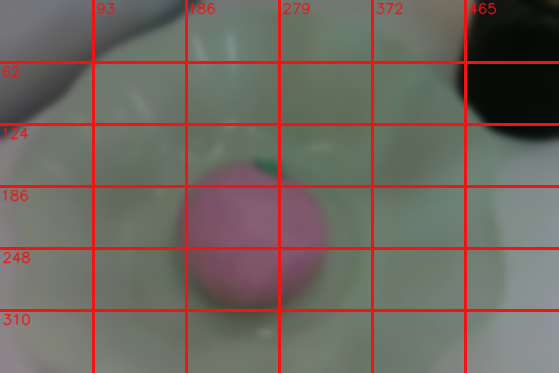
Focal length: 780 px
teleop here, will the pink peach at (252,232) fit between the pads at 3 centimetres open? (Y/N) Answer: N
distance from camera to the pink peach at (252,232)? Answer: 33.4 centimetres
